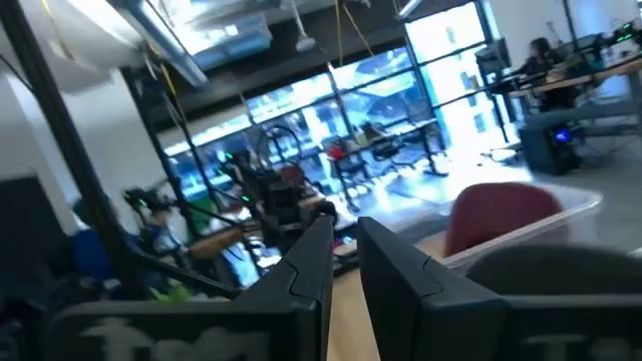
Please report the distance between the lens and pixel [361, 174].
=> 475 centimeters
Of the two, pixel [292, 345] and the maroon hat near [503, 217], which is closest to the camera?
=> Pixel [292, 345]
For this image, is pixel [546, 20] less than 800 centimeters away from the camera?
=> Yes
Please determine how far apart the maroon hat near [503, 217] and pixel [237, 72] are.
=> 450 centimeters
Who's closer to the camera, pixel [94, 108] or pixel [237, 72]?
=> Pixel [94, 108]
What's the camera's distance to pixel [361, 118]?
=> 474 centimeters
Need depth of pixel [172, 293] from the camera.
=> 62 centimeters
